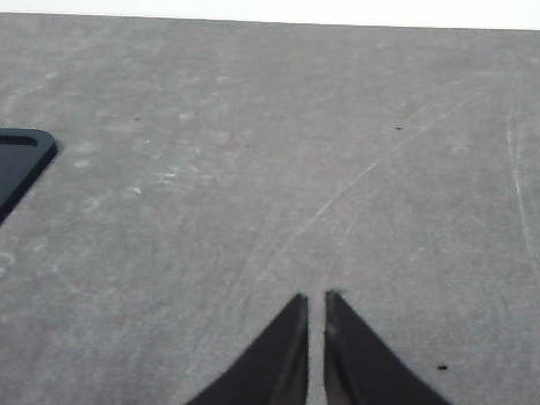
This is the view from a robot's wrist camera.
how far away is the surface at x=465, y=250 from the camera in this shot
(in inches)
12.5 in
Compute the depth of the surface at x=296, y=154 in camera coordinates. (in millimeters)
413 mm
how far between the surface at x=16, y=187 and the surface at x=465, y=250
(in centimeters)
29.5 cm
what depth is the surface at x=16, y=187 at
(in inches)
14.5 in
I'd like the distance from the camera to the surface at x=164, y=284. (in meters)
0.299 m
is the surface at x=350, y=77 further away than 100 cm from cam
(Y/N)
N
